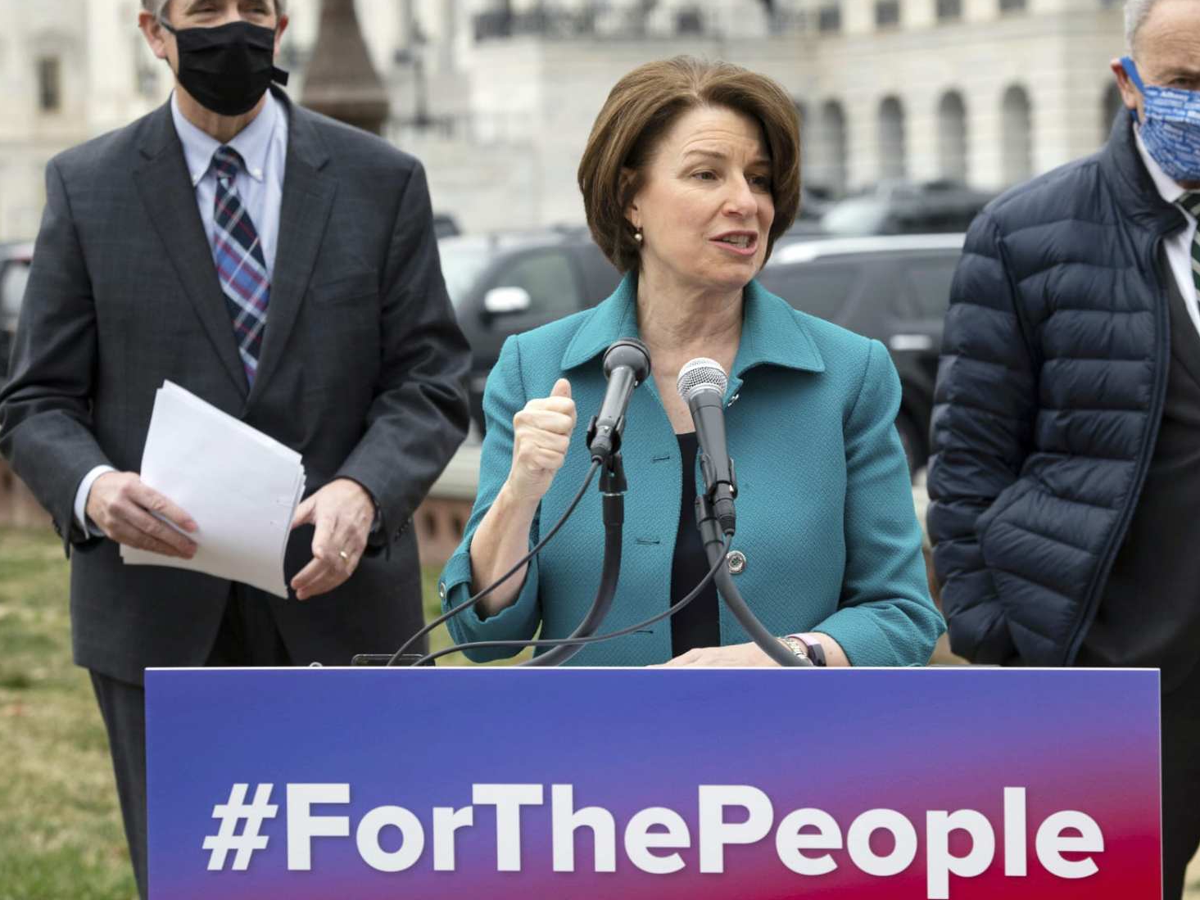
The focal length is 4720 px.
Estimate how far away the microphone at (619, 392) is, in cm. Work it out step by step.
Opposite edges: (627, 338), (603, 463)
Physical span across the line of sight: about 16.8 cm
Span in pixels = sqrt((627 - 603)^2 + (463 - 338)^2) = 127 px
Distance from the camera = focal length * physical span / span in pixels = 4720 * 16.8 / 127 = 624.4 cm
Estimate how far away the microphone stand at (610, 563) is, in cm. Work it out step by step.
Opposite edges: (622, 455), (542, 666)
Physical span across the line of sight: about 30.5 cm
Span in pixels = sqrt((622 - 542)^2 + (666 - 455)^2) = 226 px
Distance from the camera = focal length * physical span / span in pixels = 4720 * 30.5 / 226 = 637.0 cm
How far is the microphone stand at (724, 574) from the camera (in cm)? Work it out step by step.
Opposite edges: (696, 498), (799, 668)
Physical span across the line of sight: about 25.8 cm
Span in pixels = sqrt((799 - 696)^2 + (668 - 498)^2) = 199 px
Distance from the camera = focal length * physical span / span in pixels = 4720 * 25.8 / 199 = 611.9 cm
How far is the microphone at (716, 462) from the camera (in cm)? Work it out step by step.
Opposite edges: (709, 358), (723, 533)
Physical span across the line of sight: about 23.2 cm
Span in pixels = sqrt((723 - 709)^2 + (533 - 358)^2) = 176 px
Distance from the camera = focal length * physical span / span in pixels = 4720 * 23.2 / 176 = 622.2 cm
